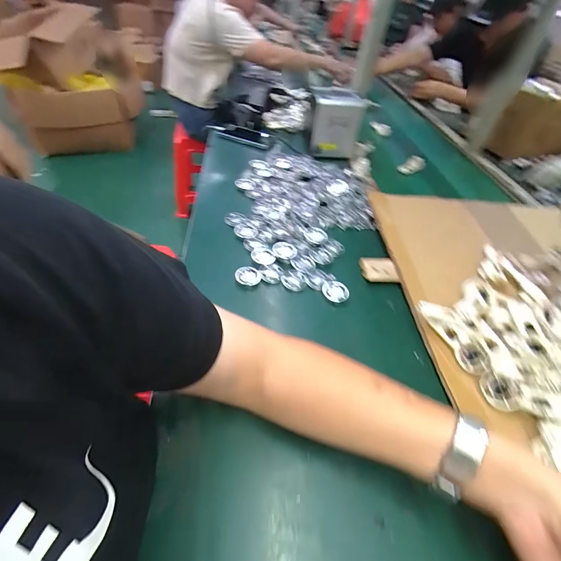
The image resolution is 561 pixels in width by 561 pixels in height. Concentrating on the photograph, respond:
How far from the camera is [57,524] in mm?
186

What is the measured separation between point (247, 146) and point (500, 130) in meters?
0.879

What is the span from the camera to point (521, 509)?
0.730 feet

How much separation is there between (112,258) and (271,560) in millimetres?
296

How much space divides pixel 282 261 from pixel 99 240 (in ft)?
1.179

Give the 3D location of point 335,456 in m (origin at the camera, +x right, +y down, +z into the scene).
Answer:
(0.061, 0.193, 0.330)

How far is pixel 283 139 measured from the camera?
93.9 cm

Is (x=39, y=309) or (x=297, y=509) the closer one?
(x=39, y=309)

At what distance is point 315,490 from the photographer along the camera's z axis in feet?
1.026

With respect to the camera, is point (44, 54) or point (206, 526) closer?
point (206, 526)

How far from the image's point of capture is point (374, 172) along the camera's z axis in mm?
1037

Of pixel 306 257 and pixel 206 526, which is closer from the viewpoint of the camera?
pixel 206 526

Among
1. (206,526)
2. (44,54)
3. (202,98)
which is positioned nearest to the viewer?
(206,526)

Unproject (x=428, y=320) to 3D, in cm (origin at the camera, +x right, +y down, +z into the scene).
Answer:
(21.3, 5.7, 43.3)

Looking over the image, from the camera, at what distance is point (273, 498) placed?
0.301 metres

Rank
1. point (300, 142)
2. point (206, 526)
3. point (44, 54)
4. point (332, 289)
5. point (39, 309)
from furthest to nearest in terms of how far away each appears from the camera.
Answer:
point (44, 54)
point (300, 142)
point (332, 289)
point (206, 526)
point (39, 309)

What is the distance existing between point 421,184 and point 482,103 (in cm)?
48.2

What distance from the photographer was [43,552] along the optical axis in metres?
0.181

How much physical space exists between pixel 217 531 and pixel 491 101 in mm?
1534

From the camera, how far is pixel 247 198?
0.672 m

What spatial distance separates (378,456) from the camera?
0.274 m

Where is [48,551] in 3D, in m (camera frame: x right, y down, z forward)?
(-0.143, 0.167, 0.185)

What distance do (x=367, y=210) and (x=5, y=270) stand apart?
0.624 m
